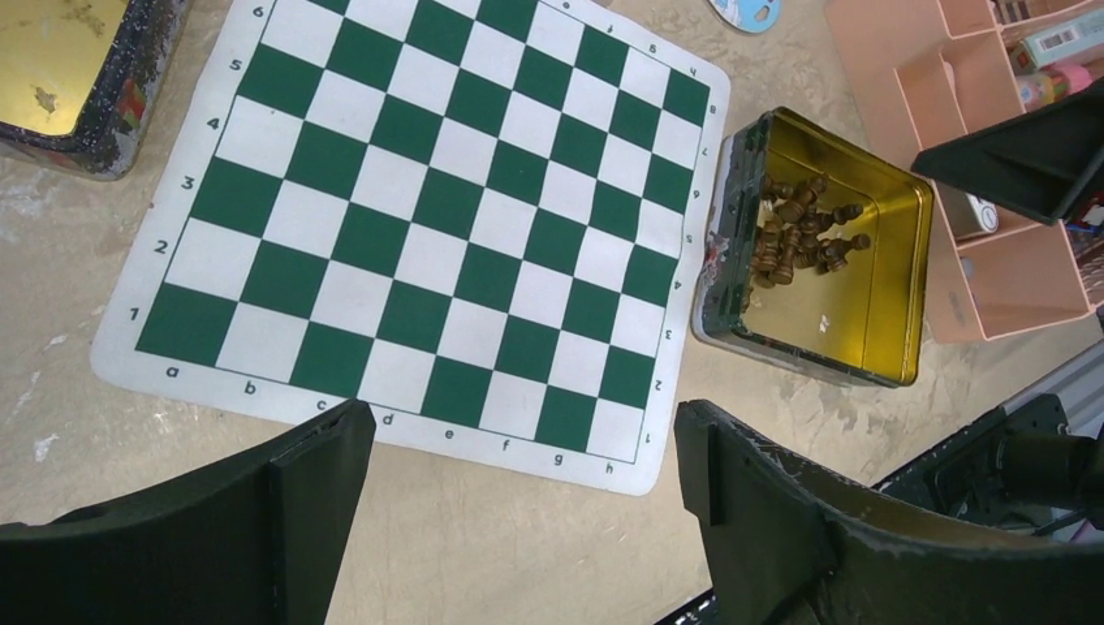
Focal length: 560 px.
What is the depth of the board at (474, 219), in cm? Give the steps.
True span ≈ 33.6 cm
Endpoints: (171, 156), (699, 267)
Span in the image = sqrt((699 - 171)^2 + (267 - 156)^2) = 540 px
Depth = focal length * true span / span in the image = 560 * 33.6 / 540 = 34.8 cm
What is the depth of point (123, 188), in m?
0.287
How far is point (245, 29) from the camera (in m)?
0.316
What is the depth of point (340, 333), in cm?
31.9
